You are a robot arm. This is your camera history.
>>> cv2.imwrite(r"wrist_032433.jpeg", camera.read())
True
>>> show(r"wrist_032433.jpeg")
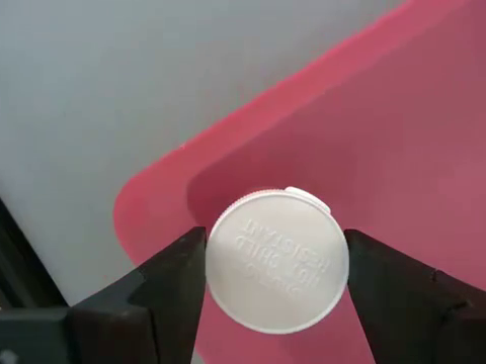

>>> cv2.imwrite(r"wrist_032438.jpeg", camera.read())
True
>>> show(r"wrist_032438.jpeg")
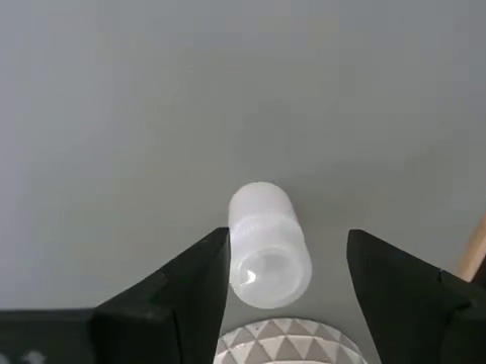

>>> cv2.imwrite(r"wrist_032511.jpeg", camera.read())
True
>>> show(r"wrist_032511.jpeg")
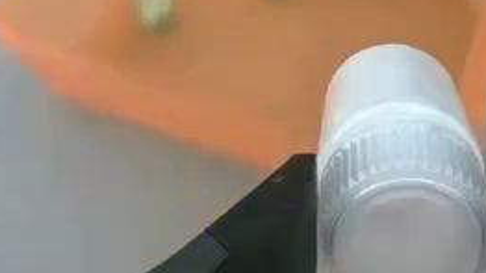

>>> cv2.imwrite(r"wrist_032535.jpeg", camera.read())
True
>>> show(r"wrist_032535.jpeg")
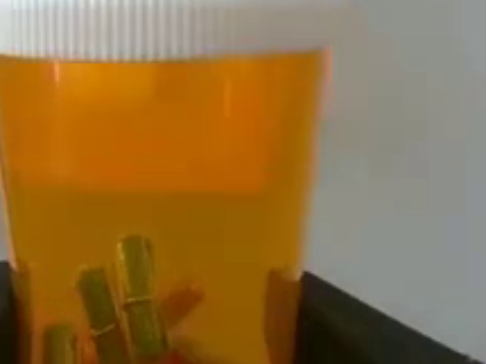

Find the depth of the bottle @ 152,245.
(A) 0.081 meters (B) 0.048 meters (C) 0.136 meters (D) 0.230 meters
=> A
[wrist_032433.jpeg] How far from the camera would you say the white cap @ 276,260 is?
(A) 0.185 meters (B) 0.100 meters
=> B
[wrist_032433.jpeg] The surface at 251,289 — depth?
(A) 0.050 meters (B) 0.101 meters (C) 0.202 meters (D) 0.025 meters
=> B
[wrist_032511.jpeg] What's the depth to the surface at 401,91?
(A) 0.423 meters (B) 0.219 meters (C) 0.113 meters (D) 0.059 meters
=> C
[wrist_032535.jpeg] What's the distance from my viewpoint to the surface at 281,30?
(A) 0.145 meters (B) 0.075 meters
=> B
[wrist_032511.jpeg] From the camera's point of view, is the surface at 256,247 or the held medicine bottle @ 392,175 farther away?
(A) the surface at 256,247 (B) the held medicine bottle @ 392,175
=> B
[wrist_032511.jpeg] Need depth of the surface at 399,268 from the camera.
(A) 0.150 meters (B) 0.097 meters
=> B
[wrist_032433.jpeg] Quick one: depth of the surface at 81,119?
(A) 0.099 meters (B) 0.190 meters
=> B
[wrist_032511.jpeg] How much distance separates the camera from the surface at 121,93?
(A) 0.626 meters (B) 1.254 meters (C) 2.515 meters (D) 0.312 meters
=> D
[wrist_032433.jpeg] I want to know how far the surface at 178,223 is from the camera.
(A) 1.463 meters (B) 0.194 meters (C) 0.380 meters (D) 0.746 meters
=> B
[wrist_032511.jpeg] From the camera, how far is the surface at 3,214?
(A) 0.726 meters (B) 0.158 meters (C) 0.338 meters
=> C
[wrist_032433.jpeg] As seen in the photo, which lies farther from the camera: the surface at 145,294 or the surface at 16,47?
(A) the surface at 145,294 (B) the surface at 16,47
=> B
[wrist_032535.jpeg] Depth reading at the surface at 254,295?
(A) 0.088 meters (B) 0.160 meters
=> A
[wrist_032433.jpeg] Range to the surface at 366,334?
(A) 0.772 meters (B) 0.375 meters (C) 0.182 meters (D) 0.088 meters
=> D
